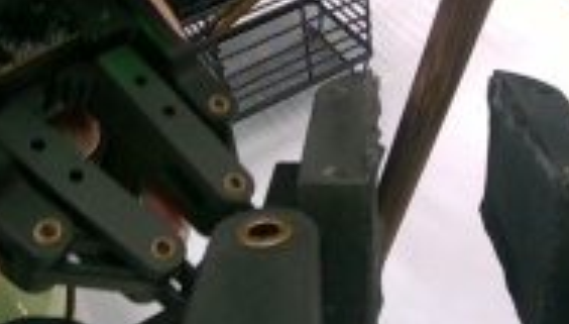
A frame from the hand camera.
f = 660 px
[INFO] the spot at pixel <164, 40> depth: 6.4 inches.
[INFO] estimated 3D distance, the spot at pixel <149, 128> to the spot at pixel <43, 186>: 1.0 inches.
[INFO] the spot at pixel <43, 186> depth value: 5.6 inches.
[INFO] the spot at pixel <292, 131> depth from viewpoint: 16.8 inches.
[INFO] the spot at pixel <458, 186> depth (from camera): 14.7 inches.
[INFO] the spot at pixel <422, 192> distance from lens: 14.8 inches.
